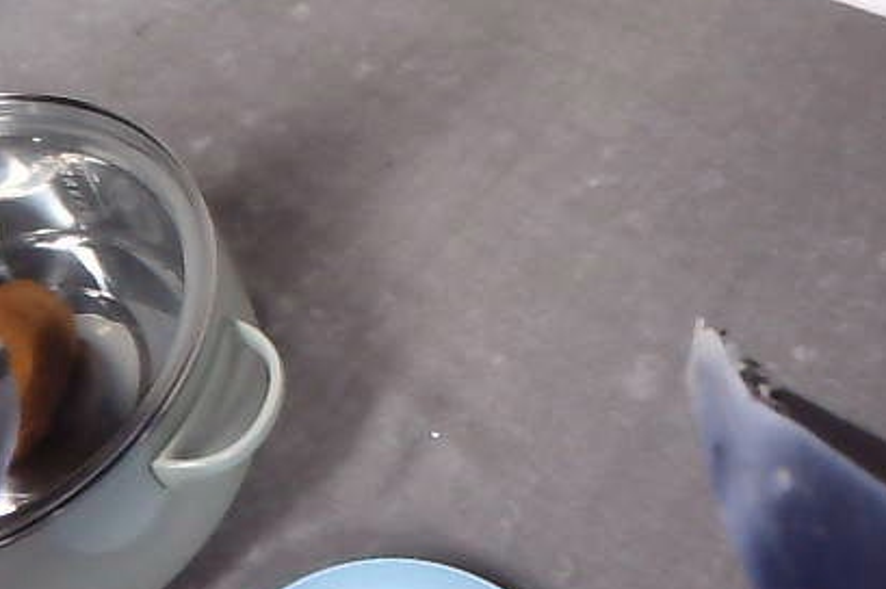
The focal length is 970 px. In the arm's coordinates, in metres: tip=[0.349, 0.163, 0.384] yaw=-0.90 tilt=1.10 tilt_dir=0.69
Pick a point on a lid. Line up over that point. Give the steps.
Lid: pixel (85, 232)
Where the gripper would land: below the image
Error right in the image ≈ -0.157 m
Error up in the image ≈ 0.260 m
Image right, in the arm's axes = (cos(yaw), sin(yaw)) = (cos(-0.90), sin(-0.90)) = (0.622, -0.783)
Image up, in the arm's axes = (-sin(yaw), cos(yaw)) = (0.783, 0.622)
Move = error right × image right + error up × image up = -0.157 × (0.622, -0.783) + 0.260 × (0.783, 0.622) = (0.106, 0.285) m
New position = tip + move = (0.349, 0.163) + (0.106, 0.285) = (0.455, 0.448) m
Length of the move = √(0.106² + 0.285²) = 0.304 m
Lined up before moving (within 0.02 m)? 0.304 ≥ 0.02, so no
